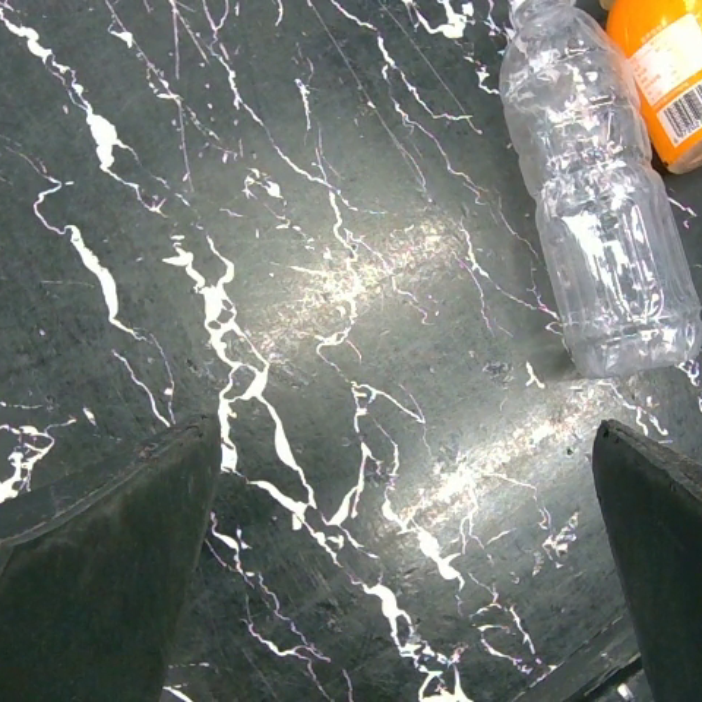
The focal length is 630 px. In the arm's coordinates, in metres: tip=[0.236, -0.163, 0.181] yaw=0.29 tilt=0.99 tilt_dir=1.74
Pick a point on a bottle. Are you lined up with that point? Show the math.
Bottle: at (625, 296)
Where the gripper would land, going straight down: (347, 427)
Offset right in the picture ≈ 0.120 m
Offset up in the picture ≈ 0.058 m
Picture right, in the arm's axes = (cos(yaw), sin(yaw)) = (cos(0.29), sin(0.29)) = (0.958, 0.286)
Picture up, in the arm's axes = (-sin(yaw), cos(yaw)) = (-0.286, 0.958)
Move = offset right × picture right + offset up × picture up = 0.120 × (0.958, 0.286) + 0.058 × (-0.286, 0.958) = (0.098, 0.090) m
Goal = tip + move = (0.236, -0.163) + (0.098, 0.090) = (0.334, -0.073) m
Length of the move = √(0.098² + 0.090²) = 0.133 m
Lined up (within 0.02 m)? 0.133 ≥ 0.02, so no
